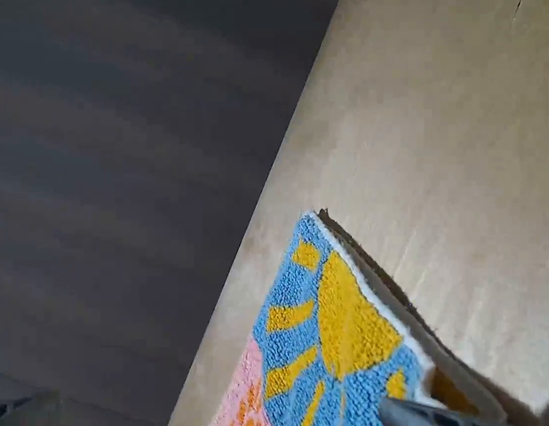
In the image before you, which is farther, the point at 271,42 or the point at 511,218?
the point at 271,42

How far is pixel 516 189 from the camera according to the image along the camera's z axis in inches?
6.94

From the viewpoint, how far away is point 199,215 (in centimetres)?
114.7

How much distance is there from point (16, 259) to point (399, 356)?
3.798 feet

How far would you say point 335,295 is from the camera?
0.860ft

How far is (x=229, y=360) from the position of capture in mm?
471

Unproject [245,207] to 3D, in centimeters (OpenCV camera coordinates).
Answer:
(-6.6, -1.6, 115.5)

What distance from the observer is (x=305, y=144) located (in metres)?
0.493

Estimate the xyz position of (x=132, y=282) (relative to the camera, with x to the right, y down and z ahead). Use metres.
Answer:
(-0.352, 0.170, 1.169)

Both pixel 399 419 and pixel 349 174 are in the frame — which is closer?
pixel 399 419

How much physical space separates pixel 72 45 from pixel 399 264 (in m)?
1.000

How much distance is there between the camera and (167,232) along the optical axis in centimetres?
114.7

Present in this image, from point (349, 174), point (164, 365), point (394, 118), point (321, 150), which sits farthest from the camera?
point (164, 365)

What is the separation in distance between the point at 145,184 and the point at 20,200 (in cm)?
30.4

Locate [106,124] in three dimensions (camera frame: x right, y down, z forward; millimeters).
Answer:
(-372, -204, 1062)

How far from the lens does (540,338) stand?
14.0 cm

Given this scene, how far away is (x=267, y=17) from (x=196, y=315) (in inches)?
28.49

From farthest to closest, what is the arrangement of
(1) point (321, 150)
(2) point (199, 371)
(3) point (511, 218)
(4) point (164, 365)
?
(4) point (164, 365)
(2) point (199, 371)
(1) point (321, 150)
(3) point (511, 218)

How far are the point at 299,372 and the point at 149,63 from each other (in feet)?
3.023

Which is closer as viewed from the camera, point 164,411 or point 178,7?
point 178,7

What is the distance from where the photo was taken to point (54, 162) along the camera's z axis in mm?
1070

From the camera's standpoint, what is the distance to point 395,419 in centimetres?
10.7

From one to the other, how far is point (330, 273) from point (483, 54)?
0.135 meters
